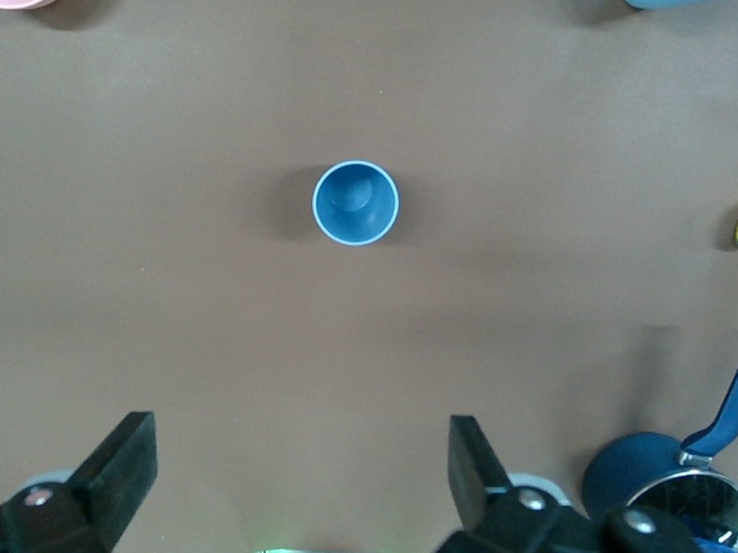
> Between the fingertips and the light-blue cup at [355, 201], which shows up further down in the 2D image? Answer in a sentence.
In the 2D image, the fingertips appear further down.
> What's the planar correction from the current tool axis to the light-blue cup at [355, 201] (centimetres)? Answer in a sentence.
To center the light-blue cup at [355, 201] on the tool axis, the gripper moves 3.2cm right and 6.2cm up.
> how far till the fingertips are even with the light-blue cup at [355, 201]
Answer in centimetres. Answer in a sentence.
Along the gripper's pointing direction, the light-blue cup at [355, 201] lies ahead of the fingertips by 40.7cm.
